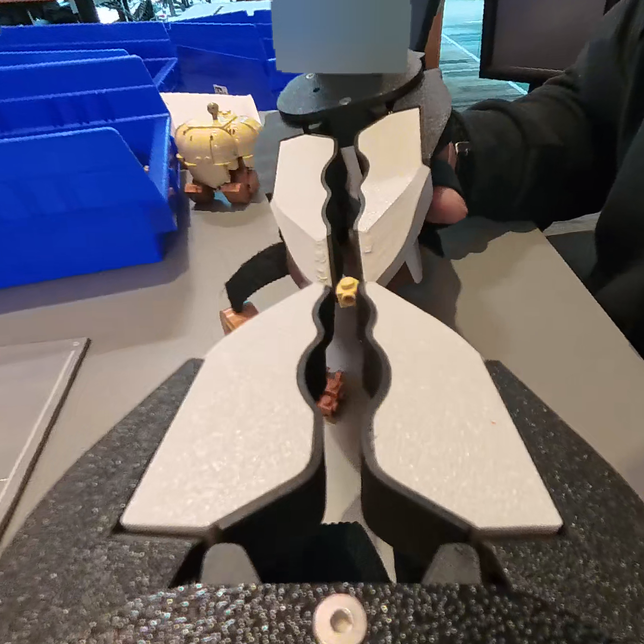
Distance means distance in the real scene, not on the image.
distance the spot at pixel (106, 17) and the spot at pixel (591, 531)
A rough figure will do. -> About 522 cm.
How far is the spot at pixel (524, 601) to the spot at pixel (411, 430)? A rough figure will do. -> About 3 cm.
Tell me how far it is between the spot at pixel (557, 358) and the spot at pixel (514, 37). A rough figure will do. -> About 82 cm.
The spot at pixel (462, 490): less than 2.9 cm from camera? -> No.
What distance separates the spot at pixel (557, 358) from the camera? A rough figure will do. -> About 24 cm.
